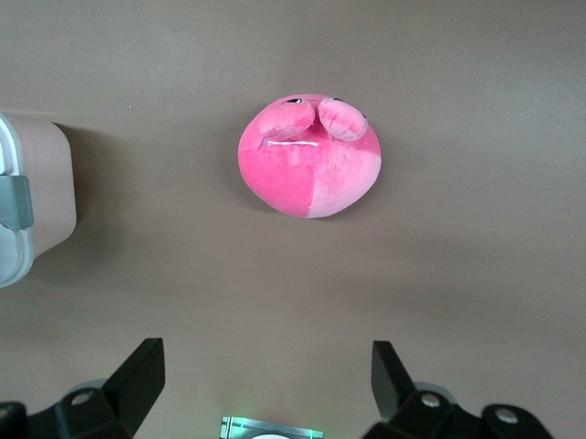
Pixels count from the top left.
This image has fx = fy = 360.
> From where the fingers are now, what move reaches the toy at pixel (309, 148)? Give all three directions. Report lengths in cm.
3.0 right / 11.3 up / 25.4 forward
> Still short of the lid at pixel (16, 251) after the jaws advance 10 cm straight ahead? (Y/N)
Y
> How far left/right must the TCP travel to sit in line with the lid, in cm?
32.8 left
